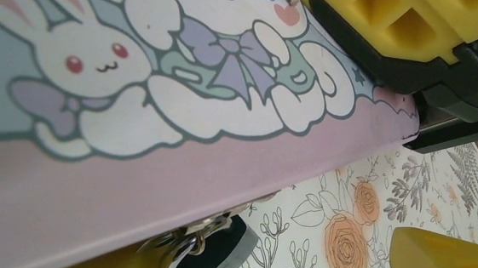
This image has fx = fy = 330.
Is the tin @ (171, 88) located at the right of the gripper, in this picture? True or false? false
